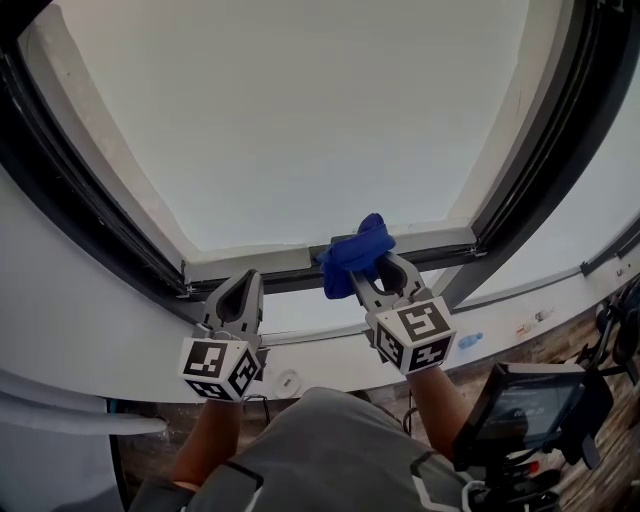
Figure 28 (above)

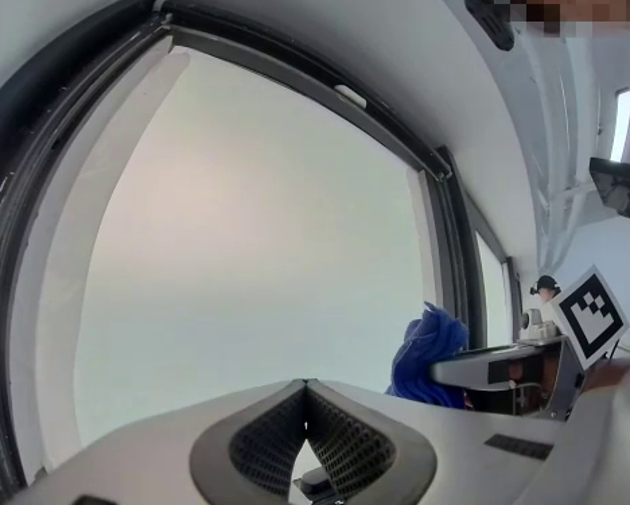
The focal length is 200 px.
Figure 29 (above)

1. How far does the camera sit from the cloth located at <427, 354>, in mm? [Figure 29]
157 mm
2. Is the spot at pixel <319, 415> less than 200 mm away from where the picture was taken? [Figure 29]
yes
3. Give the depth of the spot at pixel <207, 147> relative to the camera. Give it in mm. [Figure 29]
275 mm
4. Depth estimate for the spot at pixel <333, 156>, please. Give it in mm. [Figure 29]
433 mm
